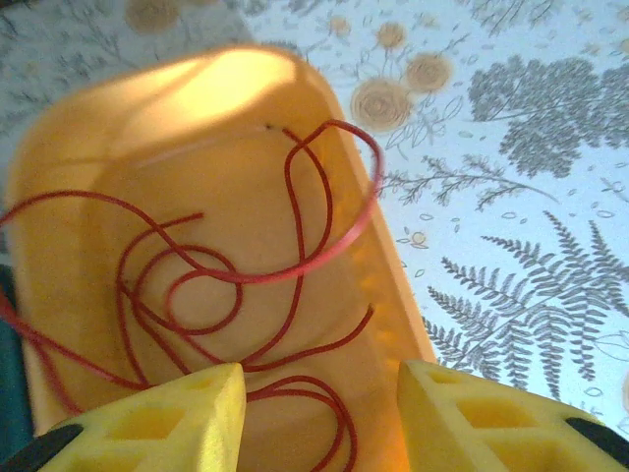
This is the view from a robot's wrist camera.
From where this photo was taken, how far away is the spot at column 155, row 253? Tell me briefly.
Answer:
About 0.233 metres.
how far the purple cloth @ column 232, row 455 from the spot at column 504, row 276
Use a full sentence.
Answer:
I can't answer that: there isn't a purple cloth in the photo.
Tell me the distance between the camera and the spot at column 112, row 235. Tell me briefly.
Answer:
Maybe 0.234 metres.
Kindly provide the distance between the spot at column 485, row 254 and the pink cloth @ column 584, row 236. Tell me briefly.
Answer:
I don't see any pink cloth in this image.
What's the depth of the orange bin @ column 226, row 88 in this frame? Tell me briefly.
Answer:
I'd estimate 0.214 metres.
